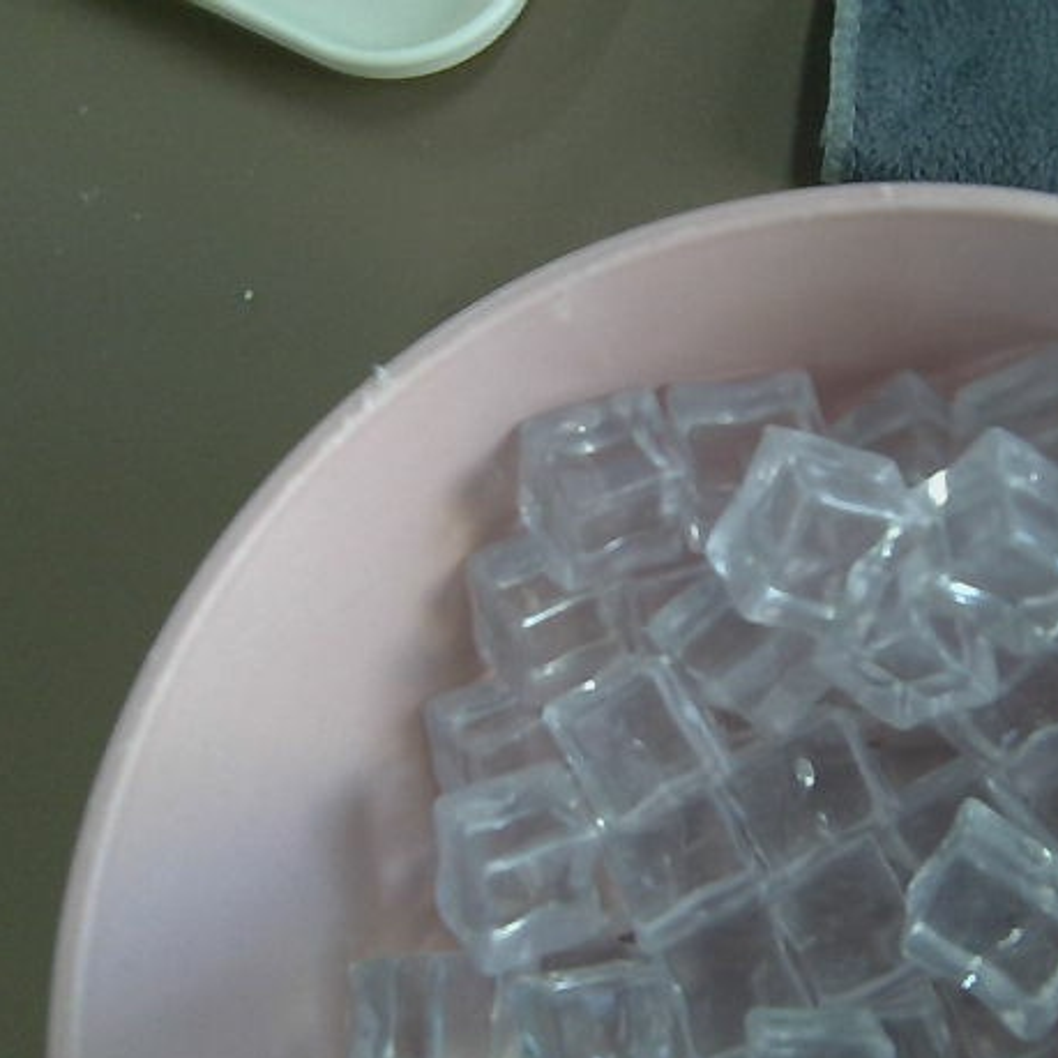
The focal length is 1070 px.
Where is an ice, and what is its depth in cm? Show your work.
Location: (1008, 920)
Edge pixels: (964, 988), (1057, 853)
Size in pixels = sqrt((1057 - 964)^2 + (988 - 853)^2) = 164 px
Real size ≈ 2.4 cm
Depth = focal length * real size / size in pixels = 1070 * 2.4 / 164 = 15.7 cm
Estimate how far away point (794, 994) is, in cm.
16.7
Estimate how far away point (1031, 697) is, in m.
0.16
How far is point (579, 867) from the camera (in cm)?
17.1
